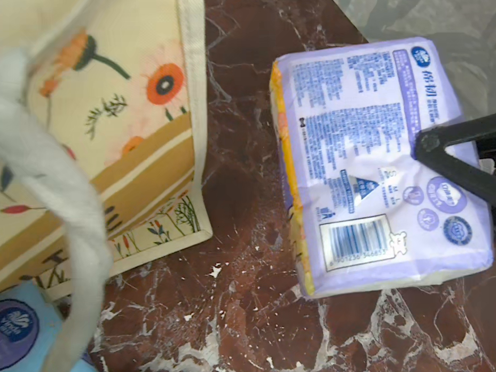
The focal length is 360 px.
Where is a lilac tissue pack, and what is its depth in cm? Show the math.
Pixel: (388, 228)
Edges: (364, 44), (398, 287)
Apparent size = sqrt((398 - 364)**2 + (287 - 44)**2) = 245 px
Actual size ~ 13.6 cm
Distance from the camera = focal length * actual size / apparent size = 360 * 13.6 / 245 = 20.0 cm
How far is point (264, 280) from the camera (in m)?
0.383
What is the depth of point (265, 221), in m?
0.411
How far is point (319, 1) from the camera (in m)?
0.592
